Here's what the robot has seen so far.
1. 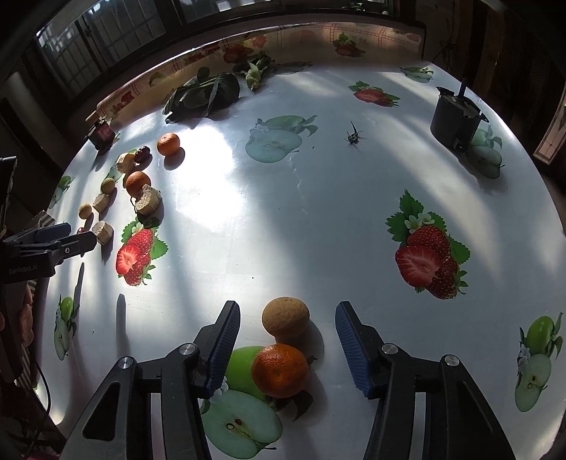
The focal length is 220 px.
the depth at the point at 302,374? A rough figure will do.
Approximately 10 cm
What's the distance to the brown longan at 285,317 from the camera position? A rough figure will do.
Approximately 12 cm
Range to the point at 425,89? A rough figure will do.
Approximately 28 cm
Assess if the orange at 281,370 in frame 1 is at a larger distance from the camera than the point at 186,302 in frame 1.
Nope
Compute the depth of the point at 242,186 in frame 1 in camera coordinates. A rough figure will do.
Approximately 20 cm
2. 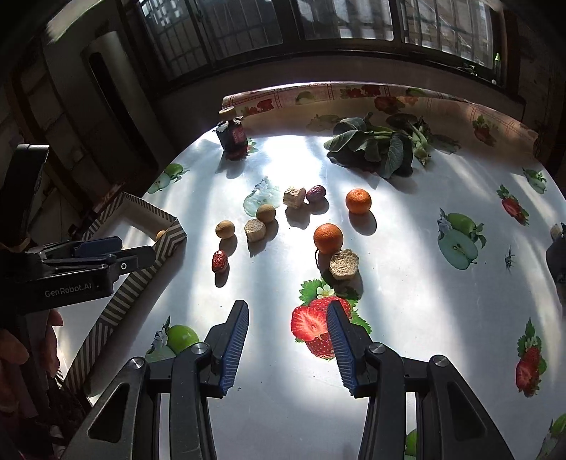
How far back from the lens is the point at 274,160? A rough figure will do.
Approximately 38 cm
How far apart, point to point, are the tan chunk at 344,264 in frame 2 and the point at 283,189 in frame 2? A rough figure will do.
Approximately 16 cm
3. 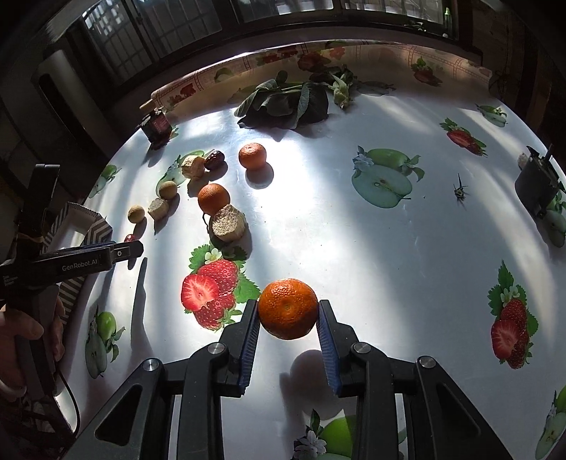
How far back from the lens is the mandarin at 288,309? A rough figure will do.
Approximately 10 cm
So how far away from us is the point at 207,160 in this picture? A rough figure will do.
Approximately 25 cm
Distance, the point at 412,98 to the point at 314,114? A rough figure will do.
Approximately 20 cm
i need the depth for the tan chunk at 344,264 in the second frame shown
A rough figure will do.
Approximately 20 cm
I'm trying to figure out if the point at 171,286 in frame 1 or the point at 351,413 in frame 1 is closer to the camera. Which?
The point at 351,413 in frame 1
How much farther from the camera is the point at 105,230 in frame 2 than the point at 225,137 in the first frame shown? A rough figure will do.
10 cm
